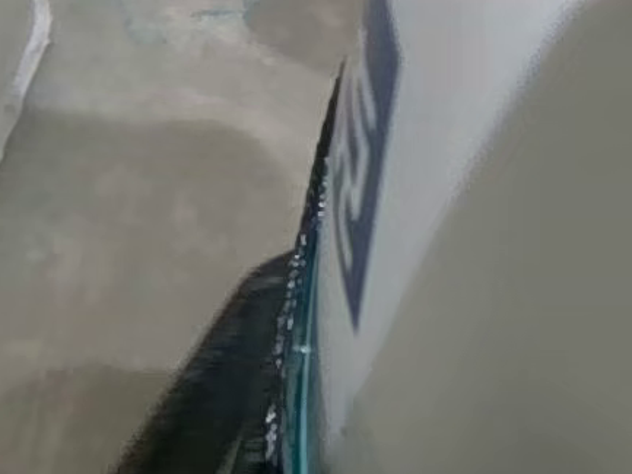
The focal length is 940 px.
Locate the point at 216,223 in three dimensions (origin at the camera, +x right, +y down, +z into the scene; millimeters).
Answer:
(-30, -4, 305)

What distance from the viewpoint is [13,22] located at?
1.013ft

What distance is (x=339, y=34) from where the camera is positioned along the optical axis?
14.25 inches

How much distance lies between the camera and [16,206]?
29.6 cm

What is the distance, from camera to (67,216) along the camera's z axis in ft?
0.974

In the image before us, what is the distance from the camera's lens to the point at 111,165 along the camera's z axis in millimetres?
310

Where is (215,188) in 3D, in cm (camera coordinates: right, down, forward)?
(-3.1, -1.5, 31.3)

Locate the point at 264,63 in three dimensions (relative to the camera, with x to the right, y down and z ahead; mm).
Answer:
(-16, -61, 347)

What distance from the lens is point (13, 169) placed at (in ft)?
0.992

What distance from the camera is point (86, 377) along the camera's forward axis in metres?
0.268

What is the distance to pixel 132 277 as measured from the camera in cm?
28.9

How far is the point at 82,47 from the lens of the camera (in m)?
0.335
